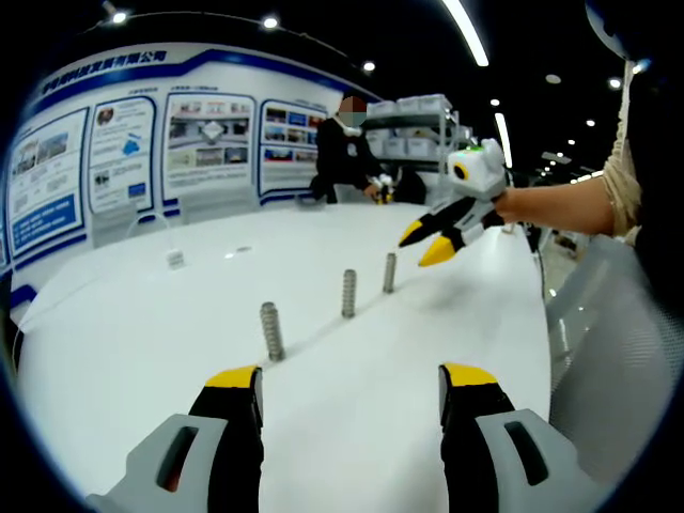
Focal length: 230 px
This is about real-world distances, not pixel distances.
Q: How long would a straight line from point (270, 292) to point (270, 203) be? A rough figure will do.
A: ~2.23 m
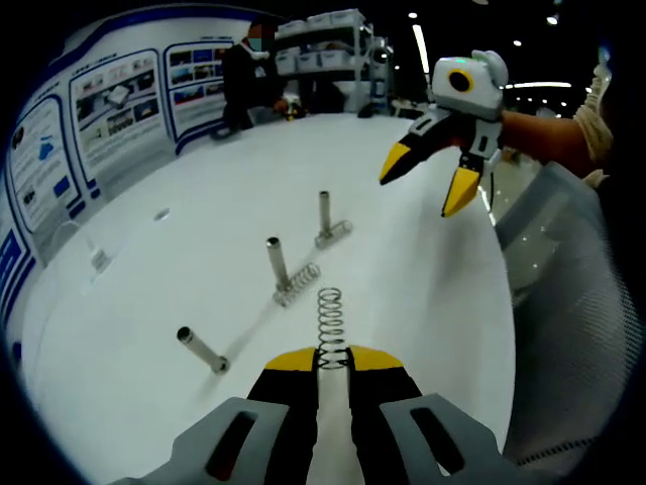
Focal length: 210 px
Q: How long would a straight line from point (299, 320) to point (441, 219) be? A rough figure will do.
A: ~0.25 m
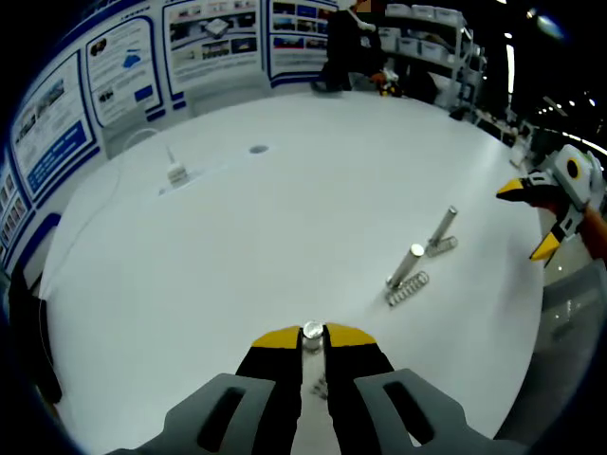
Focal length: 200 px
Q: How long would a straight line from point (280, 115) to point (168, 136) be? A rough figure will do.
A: ~0.42 m
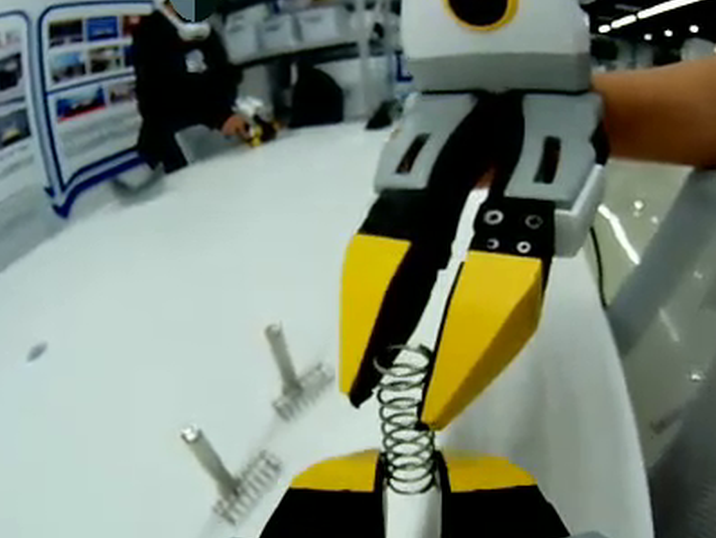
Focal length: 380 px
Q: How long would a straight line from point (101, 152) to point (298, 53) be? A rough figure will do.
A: ~1.45 m
